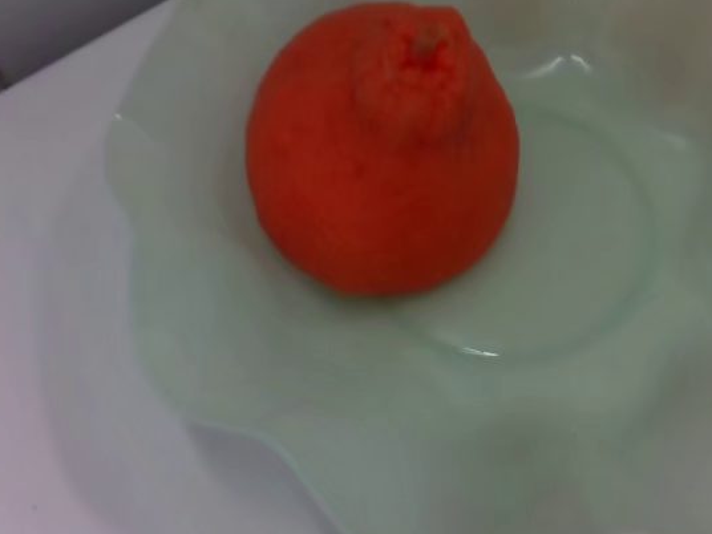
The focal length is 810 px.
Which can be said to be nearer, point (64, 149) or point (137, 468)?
point (137, 468)

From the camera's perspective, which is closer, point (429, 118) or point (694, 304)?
point (429, 118)

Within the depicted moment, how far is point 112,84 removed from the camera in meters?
0.296

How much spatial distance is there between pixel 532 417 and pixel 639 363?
0.112 feet

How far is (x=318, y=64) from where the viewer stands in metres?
0.210

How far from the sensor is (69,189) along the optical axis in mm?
278

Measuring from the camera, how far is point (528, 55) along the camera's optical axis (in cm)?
27.5

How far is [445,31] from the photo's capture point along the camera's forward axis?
0.189 metres

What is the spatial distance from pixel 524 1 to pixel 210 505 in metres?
0.186

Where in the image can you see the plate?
(318, 460)

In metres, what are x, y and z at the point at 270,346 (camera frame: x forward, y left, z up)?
(0.233, 0.025, -0.023)

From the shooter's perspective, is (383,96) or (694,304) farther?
(694,304)

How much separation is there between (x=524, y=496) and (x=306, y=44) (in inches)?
5.24

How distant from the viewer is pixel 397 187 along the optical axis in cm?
20.6

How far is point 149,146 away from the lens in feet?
0.769

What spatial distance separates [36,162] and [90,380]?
0.087 meters

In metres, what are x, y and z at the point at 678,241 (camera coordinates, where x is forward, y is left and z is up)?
(0.246, -0.096, 0.008)

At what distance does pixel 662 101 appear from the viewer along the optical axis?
10.33 inches
